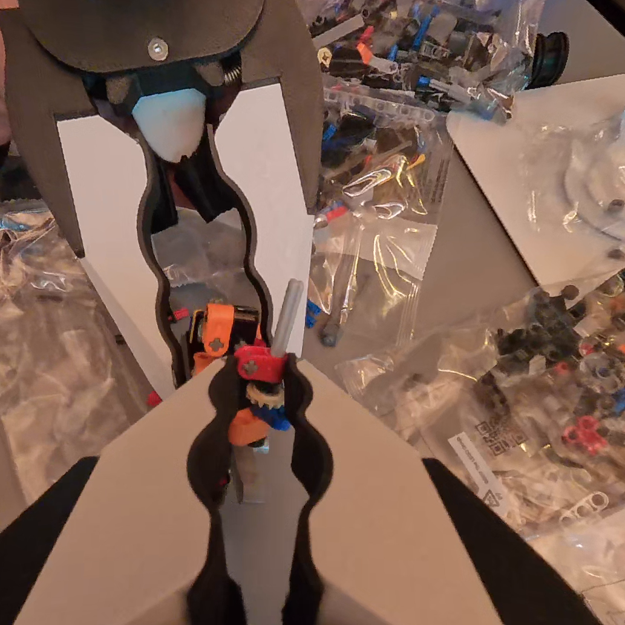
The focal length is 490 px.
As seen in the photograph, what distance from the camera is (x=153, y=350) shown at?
15.9cm

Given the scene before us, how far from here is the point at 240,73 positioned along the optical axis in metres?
0.172

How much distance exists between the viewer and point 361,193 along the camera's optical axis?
0.301m

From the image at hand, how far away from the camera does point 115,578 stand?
6.1 centimetres

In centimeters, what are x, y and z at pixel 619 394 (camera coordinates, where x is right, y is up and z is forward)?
(13.8, -4.2, 23.7)

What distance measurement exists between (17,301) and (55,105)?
0.362 ft

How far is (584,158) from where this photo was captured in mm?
342

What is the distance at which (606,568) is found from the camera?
7.49 inches

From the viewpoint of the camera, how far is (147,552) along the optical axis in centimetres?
6.6

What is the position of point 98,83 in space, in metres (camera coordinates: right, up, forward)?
(-0.070, 0.070, 0.166)

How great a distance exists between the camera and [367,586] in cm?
6.4

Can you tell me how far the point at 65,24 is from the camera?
15.4cm

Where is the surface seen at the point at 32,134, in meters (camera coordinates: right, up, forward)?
(-0.088, 0.052, 0.155)
